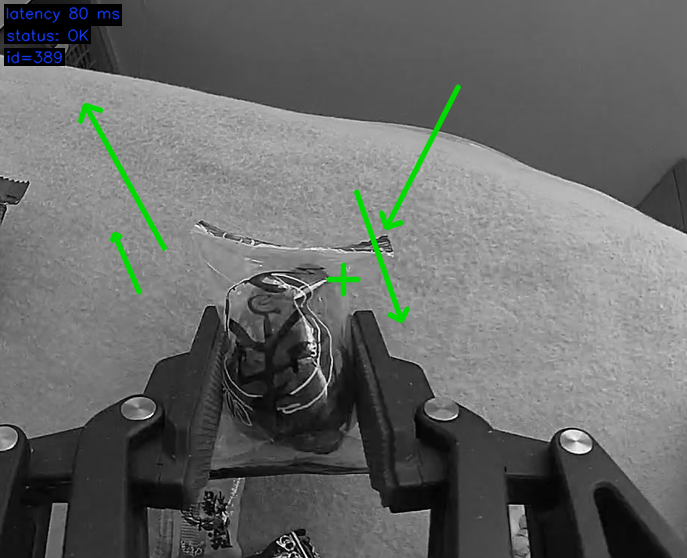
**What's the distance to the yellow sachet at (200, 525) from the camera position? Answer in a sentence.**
From the look of it, the yellow sachet at (200, 525) is 11.6 cm from the camera.

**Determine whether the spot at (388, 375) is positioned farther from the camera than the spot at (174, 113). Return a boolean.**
False

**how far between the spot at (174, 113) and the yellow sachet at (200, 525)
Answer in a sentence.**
Measured point to point, the spot at (174, 113) and the yellow sachet at (200, 525) are 16.8 cm apart.

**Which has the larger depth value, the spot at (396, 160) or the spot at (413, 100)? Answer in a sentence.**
As for the spot at (396, 160) and the spot at (413, 100), the farther away is the spot at (413, 100).

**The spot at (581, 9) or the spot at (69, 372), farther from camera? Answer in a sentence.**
When the spot at (581, 9) and the spot at (69, 372) are compared by camera distance, the farther is the spot at (581, 9).

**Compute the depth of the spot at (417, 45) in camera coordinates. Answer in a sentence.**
The distance between the lens and the spot at (417, 45) is 53.9 cm.

